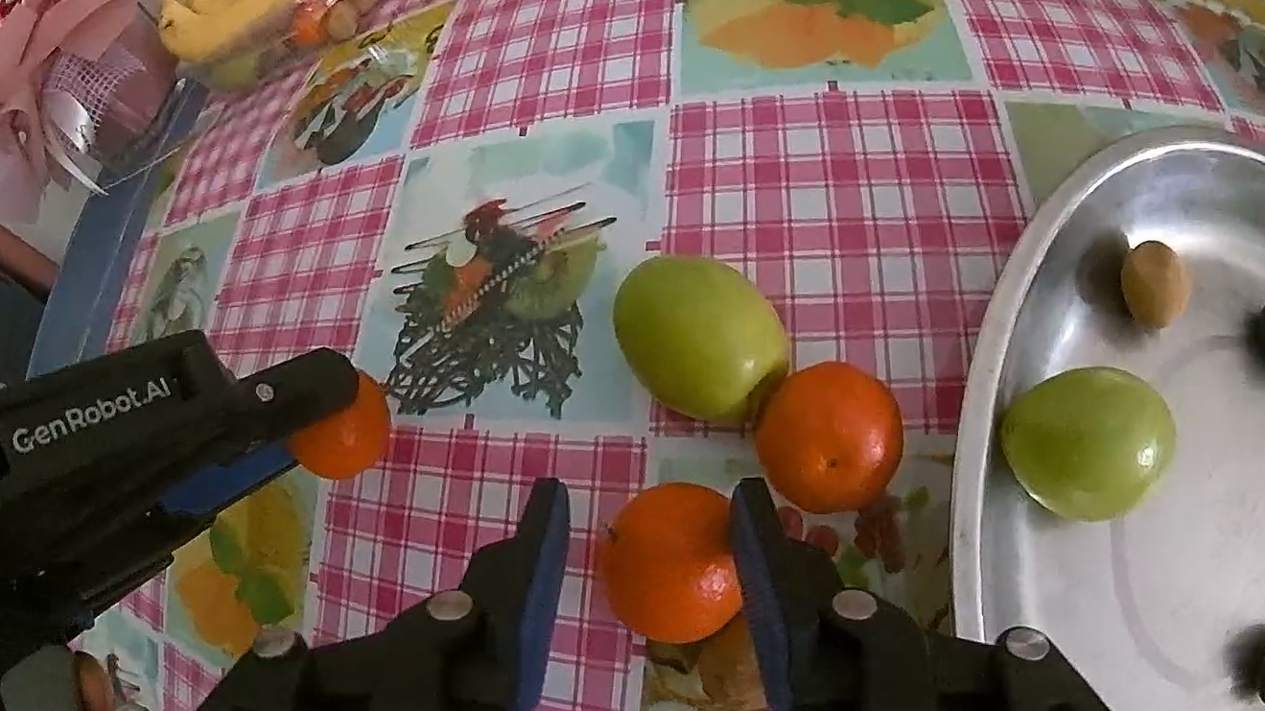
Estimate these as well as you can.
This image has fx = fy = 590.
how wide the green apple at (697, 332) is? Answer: roughly 1.9 in
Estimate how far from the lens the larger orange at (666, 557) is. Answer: roughly 4.6 in
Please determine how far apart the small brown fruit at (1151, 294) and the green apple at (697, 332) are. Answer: roughly 5.4 in
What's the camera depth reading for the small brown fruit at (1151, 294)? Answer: roughly 4.9 in
